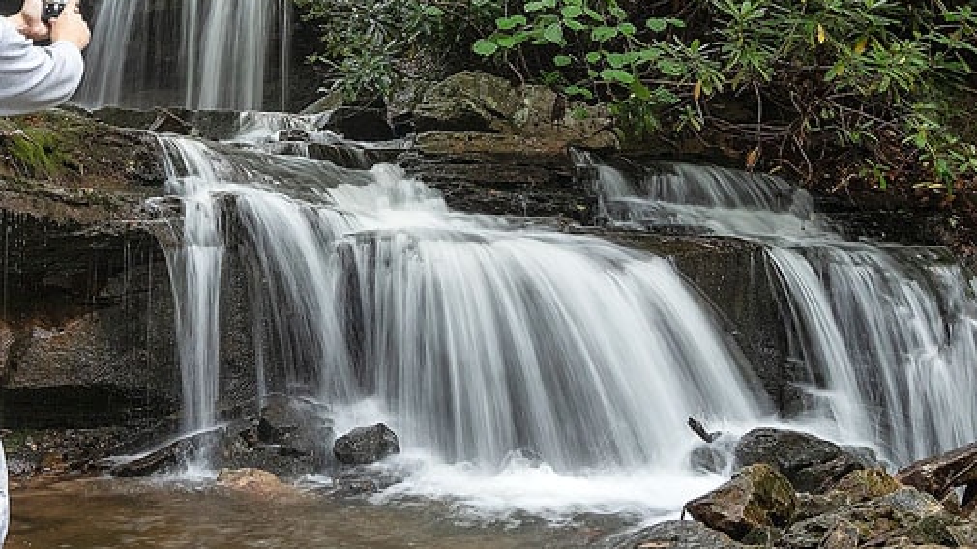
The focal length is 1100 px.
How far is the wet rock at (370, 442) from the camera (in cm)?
600.4
